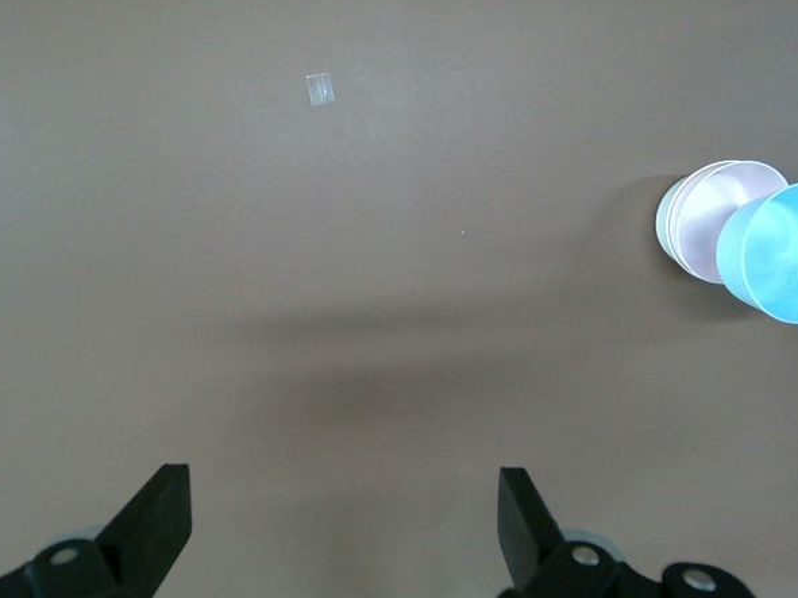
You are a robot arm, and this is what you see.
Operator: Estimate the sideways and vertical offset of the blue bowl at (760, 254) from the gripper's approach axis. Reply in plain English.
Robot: Shift 33.2 centimetres right and 5.9 centimetres up.
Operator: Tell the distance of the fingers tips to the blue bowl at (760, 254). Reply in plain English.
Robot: The fingertips are 43.9 centimetres from the blue bowl.
